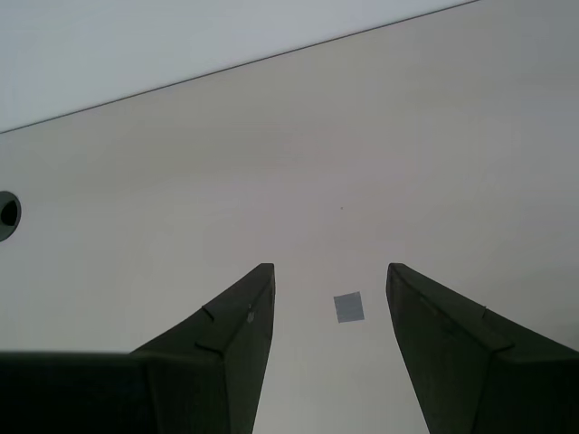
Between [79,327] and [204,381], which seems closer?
[204,381]

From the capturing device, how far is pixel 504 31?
0.330 meters

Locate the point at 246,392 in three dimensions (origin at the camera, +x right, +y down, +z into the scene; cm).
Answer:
(-1.0, 3.5, 7.2)

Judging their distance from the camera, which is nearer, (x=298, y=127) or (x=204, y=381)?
(x=204, y=381)

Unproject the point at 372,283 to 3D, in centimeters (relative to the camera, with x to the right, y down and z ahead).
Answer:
(6.7, 5.6, 31.3)

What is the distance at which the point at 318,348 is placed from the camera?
0.312m

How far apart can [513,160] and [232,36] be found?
29.6cm

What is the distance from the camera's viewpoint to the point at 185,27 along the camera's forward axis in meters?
0.351

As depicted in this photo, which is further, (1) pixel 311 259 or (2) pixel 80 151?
(2) pixel 80 151

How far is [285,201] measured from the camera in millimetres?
350

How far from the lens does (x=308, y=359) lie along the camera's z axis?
31.2cm

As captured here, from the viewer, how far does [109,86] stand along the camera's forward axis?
1.350 feet

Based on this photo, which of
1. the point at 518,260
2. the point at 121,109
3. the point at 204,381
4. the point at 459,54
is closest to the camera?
the point at 204,381

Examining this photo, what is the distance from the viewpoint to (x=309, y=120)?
36.2 cm

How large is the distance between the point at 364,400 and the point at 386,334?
5.7 cm

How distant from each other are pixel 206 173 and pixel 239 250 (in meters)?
0.093

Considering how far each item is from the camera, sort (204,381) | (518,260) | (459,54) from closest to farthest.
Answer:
(204,381), (518,260), (459,54)

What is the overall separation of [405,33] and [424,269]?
0.239 m

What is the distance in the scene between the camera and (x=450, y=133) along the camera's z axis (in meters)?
0.323

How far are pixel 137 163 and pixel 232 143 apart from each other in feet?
0.388

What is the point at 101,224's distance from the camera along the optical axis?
1.303ft

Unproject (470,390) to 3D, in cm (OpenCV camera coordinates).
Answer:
(3.1, 3.0, 6.3)

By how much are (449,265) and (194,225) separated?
0.248 metres
